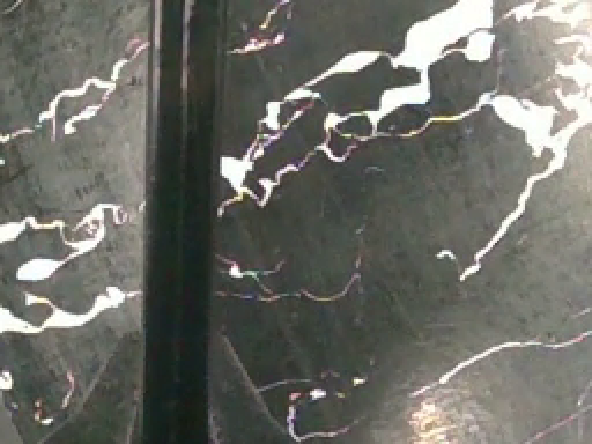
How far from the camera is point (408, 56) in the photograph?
0.907ft

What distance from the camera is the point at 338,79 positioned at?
0.924 ft

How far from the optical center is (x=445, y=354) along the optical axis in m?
0.294

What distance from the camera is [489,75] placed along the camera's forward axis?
0.273 m

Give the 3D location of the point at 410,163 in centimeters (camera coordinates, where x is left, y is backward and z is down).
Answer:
(-3.1, -28.3, -1.6)

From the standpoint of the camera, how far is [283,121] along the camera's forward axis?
28.8 cm

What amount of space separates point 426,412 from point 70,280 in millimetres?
117

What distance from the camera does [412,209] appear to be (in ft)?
0.939

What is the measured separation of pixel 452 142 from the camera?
0.917ft

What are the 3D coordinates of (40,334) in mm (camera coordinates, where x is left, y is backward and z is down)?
(84, -321, 37)

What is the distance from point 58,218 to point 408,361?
11.5 centimetres

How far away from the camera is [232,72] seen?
0.287 metres

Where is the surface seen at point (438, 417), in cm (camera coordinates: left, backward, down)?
(-4.0, -29.8, 5.7)

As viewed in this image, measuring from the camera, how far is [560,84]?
0.887 ft

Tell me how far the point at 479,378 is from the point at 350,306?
0.042m
